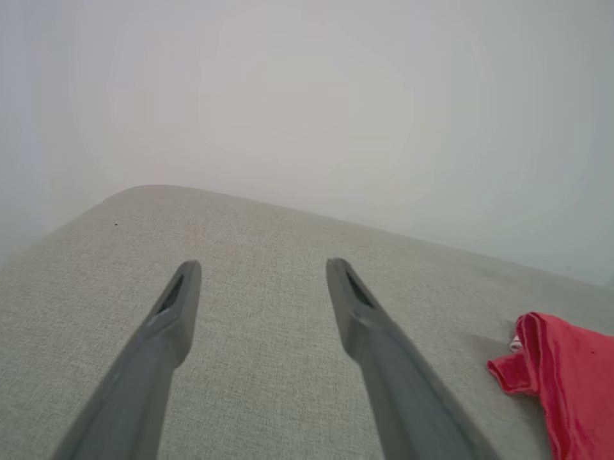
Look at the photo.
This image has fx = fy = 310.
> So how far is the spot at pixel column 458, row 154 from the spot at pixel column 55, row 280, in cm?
Going straight from the spot at pixel column 458, row 154 to the spot at pixel column 55, row 280 covers 66.7 centimeters.
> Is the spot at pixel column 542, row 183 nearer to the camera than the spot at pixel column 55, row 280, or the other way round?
Looking at the spot at pixel column 55, row 280 and the spot at pixel column 542, row 183, the camera sits closer to the spot at pixel column 55, row 280.
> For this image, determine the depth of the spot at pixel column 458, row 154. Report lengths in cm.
The spot at pixel column 458, row 154 appears at a camera distance of 63.1 centimeters.
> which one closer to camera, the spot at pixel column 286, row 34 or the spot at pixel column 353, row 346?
Between the spot at pixel column 286, row 34 and the spot at pixel column 353, row 346, the lens is nearest to the spot at pixel column 353, row 346.
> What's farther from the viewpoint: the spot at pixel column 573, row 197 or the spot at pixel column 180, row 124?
Between the spot at pixel column 573, row 197 and the spot at pixel column 180, row 124, the one lying at greater depth is the spot at pixel column 573, row 197.
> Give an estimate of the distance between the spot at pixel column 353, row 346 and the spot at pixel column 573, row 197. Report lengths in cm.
distance from the spot at pixel column 353, row 346 to the spot at pixel column 573, row 197 is roughly 80.6 centimeters
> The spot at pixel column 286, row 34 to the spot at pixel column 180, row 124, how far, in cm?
Going straight from the spot at pixel column 286, row 34 to the spot at pixel column 180, row 124 covers 25.2 centimeters.
